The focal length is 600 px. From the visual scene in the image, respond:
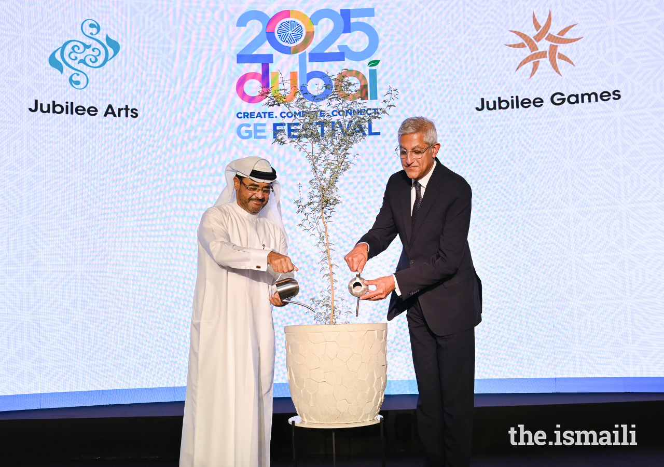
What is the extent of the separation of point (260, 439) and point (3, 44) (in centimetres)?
321

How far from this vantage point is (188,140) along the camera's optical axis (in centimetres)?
428

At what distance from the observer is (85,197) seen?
4.10 metres

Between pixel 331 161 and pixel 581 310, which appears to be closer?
pixel 331 161

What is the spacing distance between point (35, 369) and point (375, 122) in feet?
9.38

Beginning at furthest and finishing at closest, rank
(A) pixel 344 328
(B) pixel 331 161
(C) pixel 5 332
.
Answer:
(C) pixel 5 332
(B) pixel 331 161
(A) pixel 344 328

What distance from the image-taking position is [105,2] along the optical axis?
430 cm

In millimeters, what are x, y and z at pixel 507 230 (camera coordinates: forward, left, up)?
(4211, -1231, 20)

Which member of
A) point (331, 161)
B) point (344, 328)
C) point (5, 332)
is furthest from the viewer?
point (5, 332)

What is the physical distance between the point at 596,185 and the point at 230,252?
280cm

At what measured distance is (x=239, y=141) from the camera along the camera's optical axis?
14.1 feet

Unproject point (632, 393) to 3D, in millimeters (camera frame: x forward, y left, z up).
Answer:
(4012, -2010, -1068)

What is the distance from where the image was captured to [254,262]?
258 cm

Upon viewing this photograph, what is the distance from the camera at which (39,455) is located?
3.49 m

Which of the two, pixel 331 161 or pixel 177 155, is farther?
pixel 177 155

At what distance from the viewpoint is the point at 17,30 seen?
162 inches

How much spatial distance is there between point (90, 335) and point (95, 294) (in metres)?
0.27

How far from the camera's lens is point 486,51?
4.34m

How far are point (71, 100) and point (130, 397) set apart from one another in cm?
209

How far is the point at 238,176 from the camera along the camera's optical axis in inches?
110

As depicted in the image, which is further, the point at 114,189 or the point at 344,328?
the point at 114,189

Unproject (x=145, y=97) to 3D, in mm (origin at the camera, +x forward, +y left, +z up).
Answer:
(4277, 1332, 969)

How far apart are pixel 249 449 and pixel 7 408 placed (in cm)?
210
